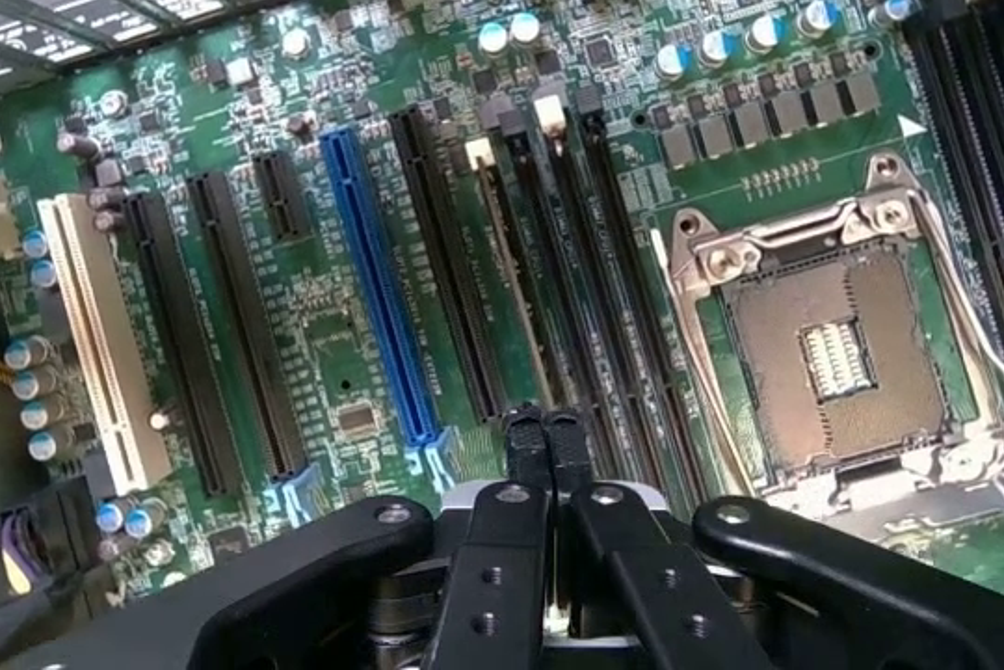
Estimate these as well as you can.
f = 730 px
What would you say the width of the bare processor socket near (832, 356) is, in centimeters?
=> around 7.7 centimeters
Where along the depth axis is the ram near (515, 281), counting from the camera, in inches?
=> around 8.1 inches
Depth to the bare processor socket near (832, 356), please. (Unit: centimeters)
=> around 20.2 centimeters
